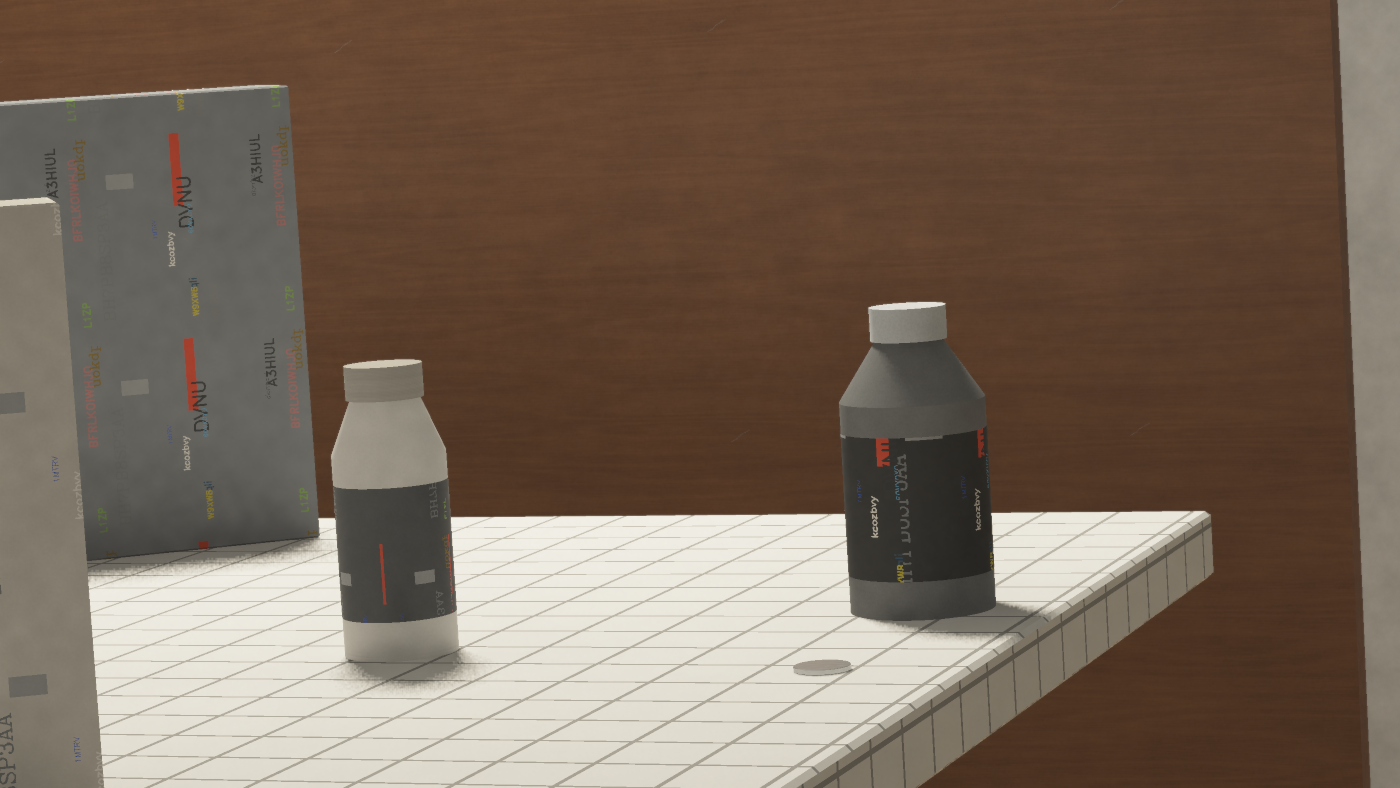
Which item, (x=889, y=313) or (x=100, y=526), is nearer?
(x=889, y=313)

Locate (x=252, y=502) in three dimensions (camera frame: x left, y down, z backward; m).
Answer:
(0.210, 0.051, -1.799)

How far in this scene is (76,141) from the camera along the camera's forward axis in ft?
5.77

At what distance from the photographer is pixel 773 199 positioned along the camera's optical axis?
2.07 metres

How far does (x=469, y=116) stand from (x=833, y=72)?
0.21 meters

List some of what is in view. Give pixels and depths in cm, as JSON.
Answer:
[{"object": "coin", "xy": [822, 667], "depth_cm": 137.6}]

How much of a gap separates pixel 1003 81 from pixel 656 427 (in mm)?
274

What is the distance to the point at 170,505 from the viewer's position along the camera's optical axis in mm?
1787

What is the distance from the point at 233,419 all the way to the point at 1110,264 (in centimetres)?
48.8

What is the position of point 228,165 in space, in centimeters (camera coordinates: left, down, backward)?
(21.9, -10.6, -178.3)

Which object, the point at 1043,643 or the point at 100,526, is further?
the point at 100,526

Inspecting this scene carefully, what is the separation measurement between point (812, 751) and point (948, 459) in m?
0.26

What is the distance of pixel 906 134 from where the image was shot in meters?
2.04

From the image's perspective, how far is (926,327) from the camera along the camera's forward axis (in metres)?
1.48

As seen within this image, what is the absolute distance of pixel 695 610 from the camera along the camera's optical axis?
1532 millimetres

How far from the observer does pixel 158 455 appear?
5.850 ft

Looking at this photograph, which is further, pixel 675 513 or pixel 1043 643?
pixel 675 513

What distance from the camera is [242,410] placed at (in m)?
1.79
